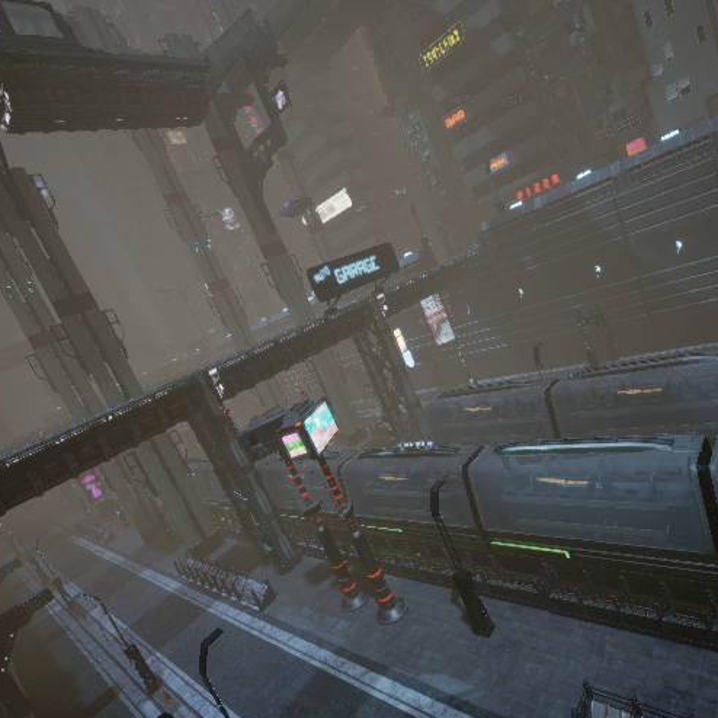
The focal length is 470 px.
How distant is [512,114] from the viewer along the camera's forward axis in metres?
43.4

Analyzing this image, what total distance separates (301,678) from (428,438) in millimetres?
18703

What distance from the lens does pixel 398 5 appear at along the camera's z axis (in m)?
50.2

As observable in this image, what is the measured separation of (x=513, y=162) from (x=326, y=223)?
29793 mm

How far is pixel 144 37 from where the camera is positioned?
3229 inches

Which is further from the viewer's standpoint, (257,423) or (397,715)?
(257,423)

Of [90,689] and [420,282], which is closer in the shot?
[90,689]

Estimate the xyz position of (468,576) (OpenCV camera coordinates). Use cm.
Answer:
(385, 753, 1561)

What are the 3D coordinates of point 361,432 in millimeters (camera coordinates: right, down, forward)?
(386, 6867, 43066)

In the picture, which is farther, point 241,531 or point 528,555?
point 241,531

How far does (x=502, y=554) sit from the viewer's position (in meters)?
18.2

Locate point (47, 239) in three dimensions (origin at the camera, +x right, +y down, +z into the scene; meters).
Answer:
(-18.87, -7.27, 30.40)

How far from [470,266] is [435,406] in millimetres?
17982

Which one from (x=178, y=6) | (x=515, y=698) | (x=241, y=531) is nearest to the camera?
(x=515, y=698)

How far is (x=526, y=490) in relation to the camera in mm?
16879

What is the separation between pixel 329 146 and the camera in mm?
64108

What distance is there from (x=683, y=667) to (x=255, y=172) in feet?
129

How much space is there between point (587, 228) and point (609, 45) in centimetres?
2118

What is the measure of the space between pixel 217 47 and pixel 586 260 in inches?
1212

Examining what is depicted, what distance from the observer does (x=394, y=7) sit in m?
50.6

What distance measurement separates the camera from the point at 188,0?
8343cm

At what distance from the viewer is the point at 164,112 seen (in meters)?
31.8

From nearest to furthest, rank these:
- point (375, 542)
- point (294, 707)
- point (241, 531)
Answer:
point (294, 707)
point (375, 542)
point (241, 531)
